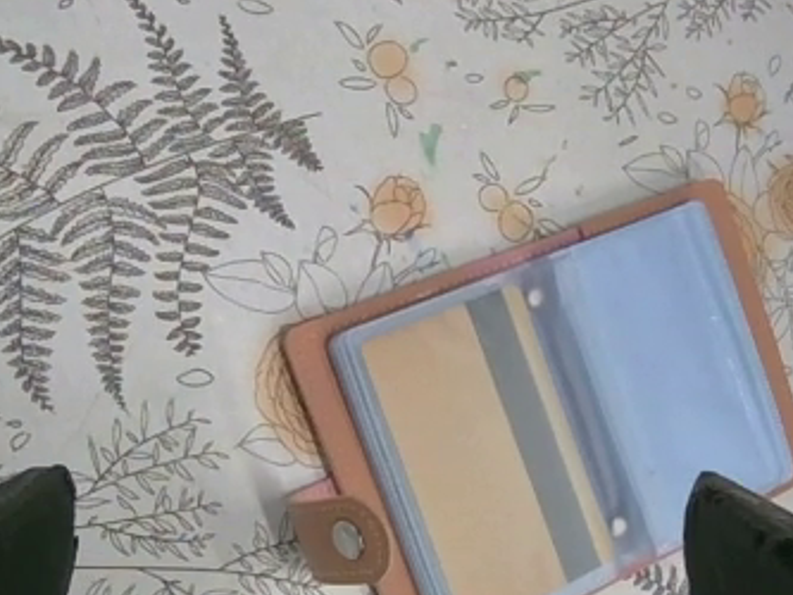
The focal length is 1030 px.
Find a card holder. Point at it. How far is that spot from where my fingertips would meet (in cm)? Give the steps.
Where the fingertips would meet: at (370, 494), depth ≈ 14.9 cm
Card holder: at (532, 391), depth ≈ 29.4 cm
Forward = object depth - fingertip depth = 29.4 - 14.9 = 14.5 cm
Right of the fingertips ≈ 4.4 cm
Down from the fingertips ≈ -1.1 cm
Straight-line distance = √(forward² + right² + down²) = √(14.5² + 4.4² + (-1.1)²) = 15.2 cm
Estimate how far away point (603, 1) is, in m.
0.332
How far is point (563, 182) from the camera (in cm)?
31.8
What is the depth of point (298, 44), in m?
0.288
